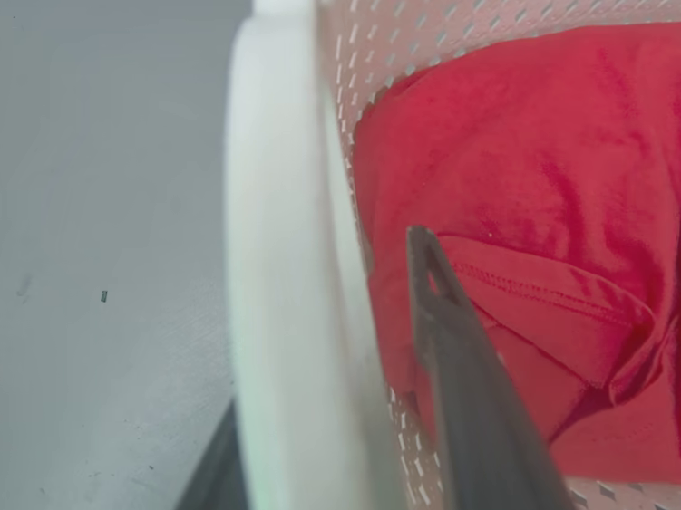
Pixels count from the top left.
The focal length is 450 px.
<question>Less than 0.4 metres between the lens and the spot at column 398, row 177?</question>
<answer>yep</answer>
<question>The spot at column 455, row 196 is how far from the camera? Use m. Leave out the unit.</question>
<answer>0.200</answer>
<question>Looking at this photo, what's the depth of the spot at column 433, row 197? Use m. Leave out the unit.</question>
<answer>0.201</answer>
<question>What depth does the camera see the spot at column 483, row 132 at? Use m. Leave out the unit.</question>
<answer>0.206</answer>
